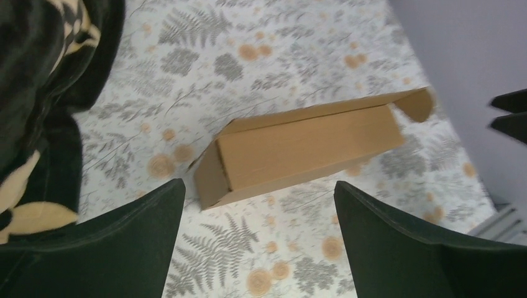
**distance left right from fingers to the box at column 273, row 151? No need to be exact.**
right 0.01 meters

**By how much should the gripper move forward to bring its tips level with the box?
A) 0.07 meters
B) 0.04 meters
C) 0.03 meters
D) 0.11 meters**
D) 0.11 meters

